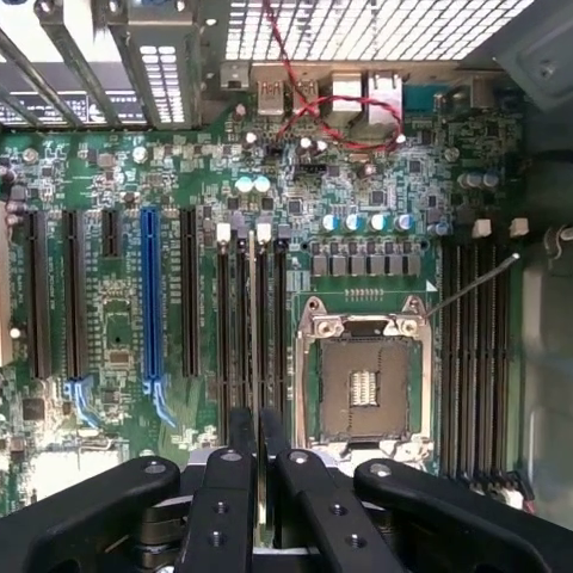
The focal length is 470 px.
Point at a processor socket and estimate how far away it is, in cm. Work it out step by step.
Location: (362, 384)
Edges: (294, 371), (431, 371)
Span in the image = 431 - 294 = 137 px
Actual span ≈ 7.8 cm
Depth = focal length × actual span / span in the image = 470 × 7.8 / 137 = 26.8 cm
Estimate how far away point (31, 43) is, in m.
0.16
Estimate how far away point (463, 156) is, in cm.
26.0
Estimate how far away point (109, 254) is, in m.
0.25
